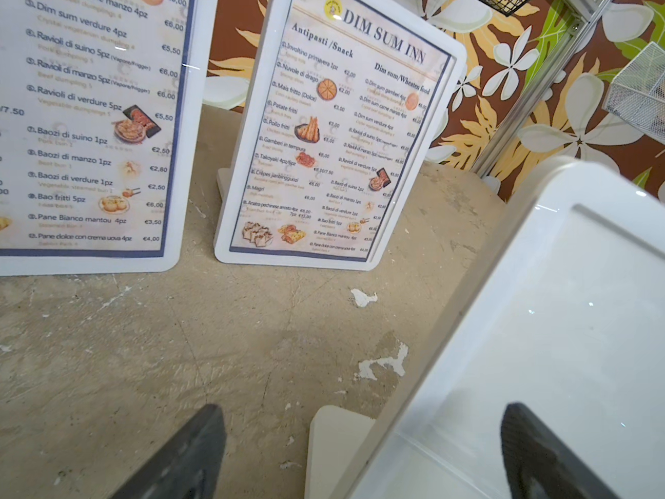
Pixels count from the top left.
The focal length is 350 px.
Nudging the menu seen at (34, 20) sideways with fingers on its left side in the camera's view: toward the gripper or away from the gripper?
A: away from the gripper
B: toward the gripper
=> B
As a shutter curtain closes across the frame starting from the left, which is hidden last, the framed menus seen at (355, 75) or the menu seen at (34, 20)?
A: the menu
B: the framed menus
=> B
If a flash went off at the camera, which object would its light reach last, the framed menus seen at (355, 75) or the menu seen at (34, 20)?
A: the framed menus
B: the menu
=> A
